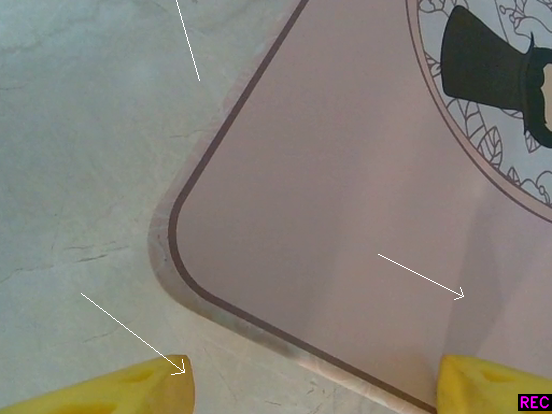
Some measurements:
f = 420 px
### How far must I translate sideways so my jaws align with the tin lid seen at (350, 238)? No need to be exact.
right: 9 mm

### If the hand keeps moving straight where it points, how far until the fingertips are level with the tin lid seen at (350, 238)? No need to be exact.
24 mm

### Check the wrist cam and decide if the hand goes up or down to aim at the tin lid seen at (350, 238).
up

